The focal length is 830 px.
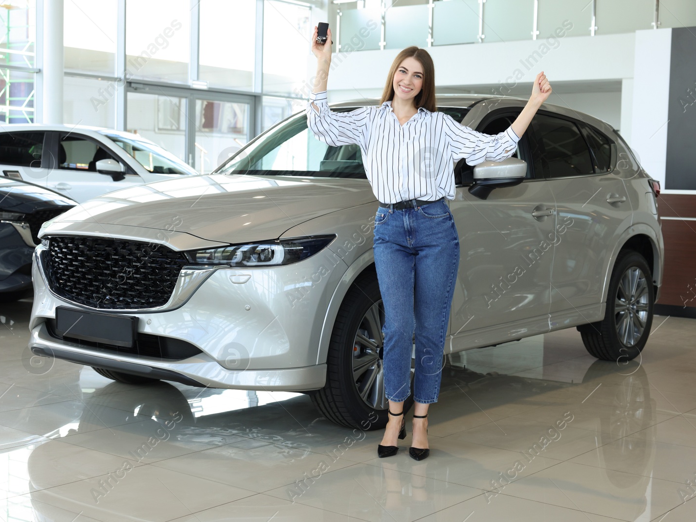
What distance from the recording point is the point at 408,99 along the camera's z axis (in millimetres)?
3240

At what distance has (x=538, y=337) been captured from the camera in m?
6.41

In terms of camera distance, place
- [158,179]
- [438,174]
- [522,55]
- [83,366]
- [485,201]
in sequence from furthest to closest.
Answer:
[522,55] > [158,179] > [83,366] > [485,201] > [438,174]

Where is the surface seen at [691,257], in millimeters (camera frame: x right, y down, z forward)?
(3018, -30, 7311)

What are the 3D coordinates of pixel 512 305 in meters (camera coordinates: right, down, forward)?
(0.80, 0.22, 4.06)

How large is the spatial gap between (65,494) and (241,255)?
3.41 ft

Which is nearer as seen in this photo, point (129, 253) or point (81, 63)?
point (129, 253)

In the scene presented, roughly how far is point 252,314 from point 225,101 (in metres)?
15.5

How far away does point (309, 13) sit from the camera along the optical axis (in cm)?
1869

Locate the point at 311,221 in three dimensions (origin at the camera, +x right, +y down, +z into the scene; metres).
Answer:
(-0.14, -0.15, 3.21)

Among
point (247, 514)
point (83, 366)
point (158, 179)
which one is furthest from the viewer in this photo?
point (158, 179)

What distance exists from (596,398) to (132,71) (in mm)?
13358

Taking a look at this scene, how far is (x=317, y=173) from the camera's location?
391cm

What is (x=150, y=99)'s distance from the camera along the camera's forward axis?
1638 centimetres

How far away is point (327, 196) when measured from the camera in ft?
11.2

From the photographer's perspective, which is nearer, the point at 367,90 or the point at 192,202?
the point at 192,202

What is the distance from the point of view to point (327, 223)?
3.24 metres

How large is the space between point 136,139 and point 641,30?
5.50 meters

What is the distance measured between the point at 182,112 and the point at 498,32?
266 inches

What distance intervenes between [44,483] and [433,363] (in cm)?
153

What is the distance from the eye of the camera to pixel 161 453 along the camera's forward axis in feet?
10.7

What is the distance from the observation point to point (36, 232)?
575 cm

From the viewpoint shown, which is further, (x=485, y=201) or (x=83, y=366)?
(x=83, y=366)
